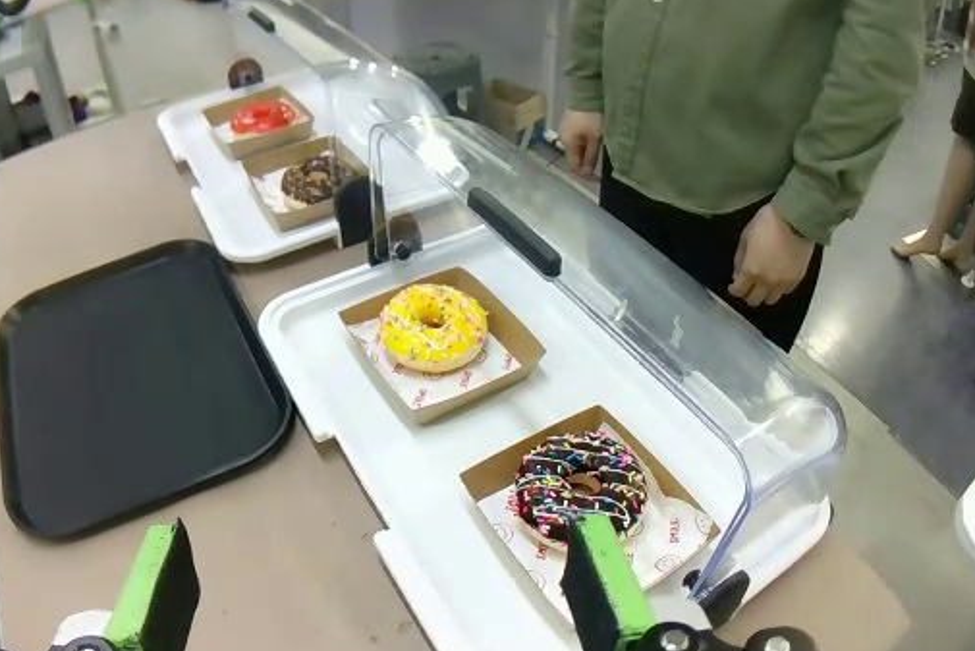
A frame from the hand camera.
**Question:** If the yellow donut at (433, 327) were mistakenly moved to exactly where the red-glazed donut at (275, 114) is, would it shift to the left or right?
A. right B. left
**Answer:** B

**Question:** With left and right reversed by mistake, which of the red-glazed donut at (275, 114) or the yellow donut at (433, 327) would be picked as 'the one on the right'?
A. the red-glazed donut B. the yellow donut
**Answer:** A

